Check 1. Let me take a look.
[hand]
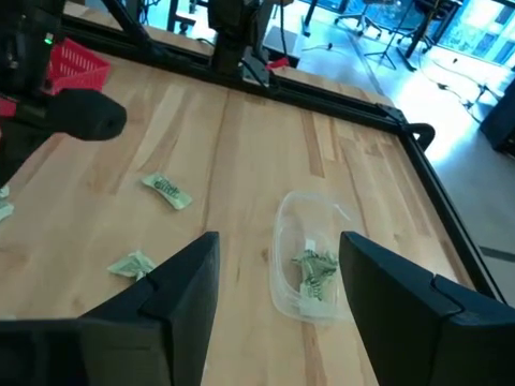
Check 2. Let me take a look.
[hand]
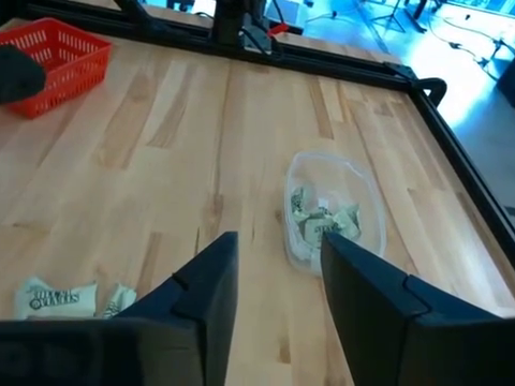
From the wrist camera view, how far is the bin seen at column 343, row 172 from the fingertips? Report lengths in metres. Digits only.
0.36
